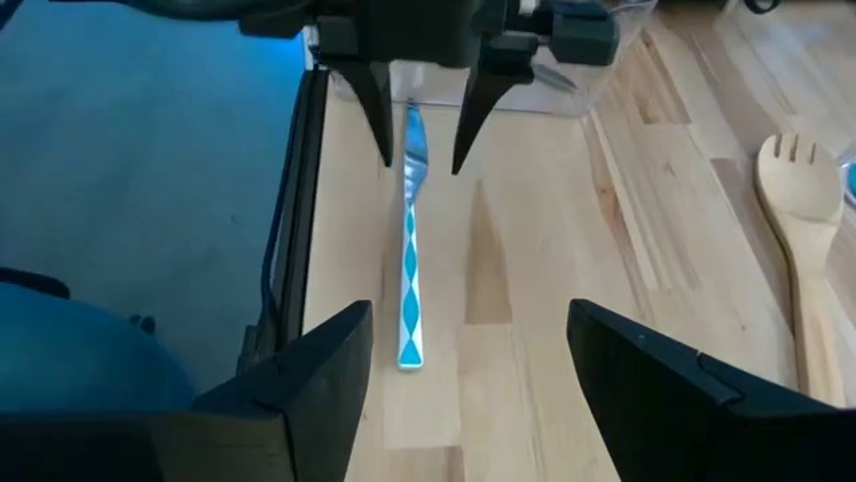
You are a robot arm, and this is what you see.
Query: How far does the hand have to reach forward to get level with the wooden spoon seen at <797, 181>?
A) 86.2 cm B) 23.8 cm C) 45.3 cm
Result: B) 23.8 cm
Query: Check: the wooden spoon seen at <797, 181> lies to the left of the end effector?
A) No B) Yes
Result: A) No
